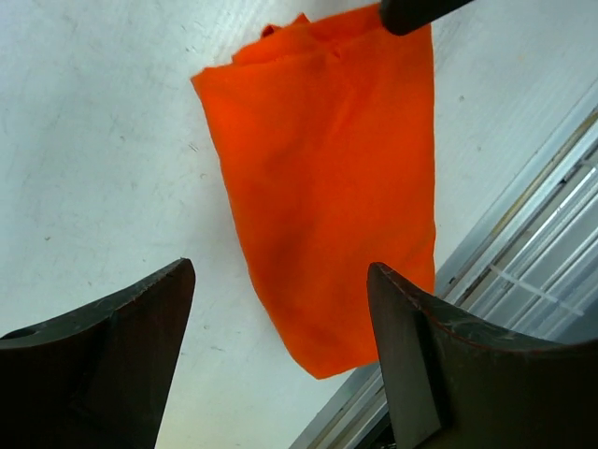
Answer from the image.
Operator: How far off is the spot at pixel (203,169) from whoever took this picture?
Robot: 9.6 inches
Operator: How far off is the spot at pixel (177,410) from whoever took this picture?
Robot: 13.0 inches
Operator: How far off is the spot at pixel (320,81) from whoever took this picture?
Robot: 7.1 inches
